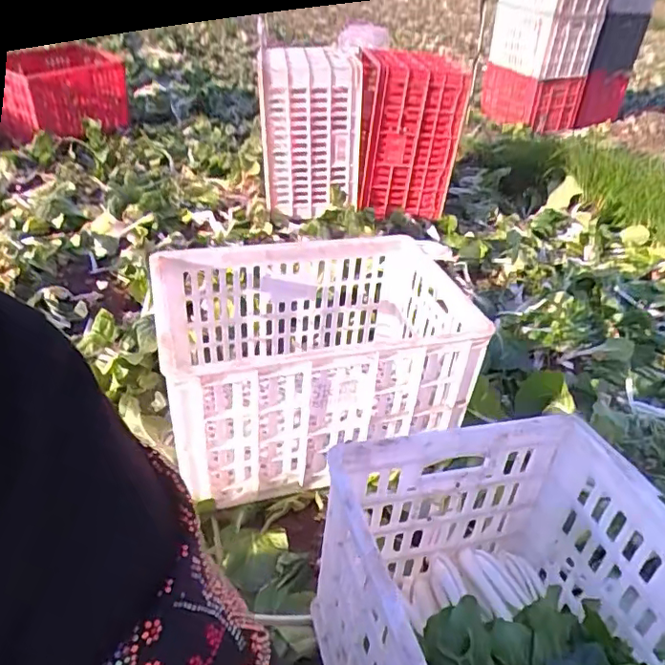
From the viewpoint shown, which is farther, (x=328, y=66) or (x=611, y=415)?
(x=328, y=66)

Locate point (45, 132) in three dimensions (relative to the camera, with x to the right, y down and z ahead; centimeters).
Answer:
(-108.5, -75.6, 204.3)

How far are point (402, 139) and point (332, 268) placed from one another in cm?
79.9

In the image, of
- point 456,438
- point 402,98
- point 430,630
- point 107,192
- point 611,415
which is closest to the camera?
point 430,630

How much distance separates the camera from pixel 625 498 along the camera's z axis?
625mm

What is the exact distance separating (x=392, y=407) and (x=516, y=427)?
0.253 metres

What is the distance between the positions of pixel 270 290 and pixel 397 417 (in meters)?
0.349

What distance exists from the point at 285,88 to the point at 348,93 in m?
0.175

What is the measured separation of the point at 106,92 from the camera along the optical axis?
2.250 meters

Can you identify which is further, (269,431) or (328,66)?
(328,66)

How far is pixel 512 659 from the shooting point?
583mm

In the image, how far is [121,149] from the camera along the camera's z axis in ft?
6.803

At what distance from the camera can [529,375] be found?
114.6 cm

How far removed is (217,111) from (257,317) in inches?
73.74

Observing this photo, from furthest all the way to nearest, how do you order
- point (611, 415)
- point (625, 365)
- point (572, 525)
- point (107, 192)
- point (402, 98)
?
1. point (107, 192)
2. point (402, 98)
3. point (625, 365)
4. point (611, 415)
5. point (572, 525)

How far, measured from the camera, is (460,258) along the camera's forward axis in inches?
62.00

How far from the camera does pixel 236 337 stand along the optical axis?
3.562ft

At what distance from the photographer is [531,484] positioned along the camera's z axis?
73.9cm

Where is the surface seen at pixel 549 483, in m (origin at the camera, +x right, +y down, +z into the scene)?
(0.291, 0.203, 0.723)

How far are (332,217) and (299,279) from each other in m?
0.694

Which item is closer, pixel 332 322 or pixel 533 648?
pixel 533 648

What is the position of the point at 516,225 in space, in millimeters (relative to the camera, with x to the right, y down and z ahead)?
(636, -372, 1869)

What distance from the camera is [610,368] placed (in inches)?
48.73
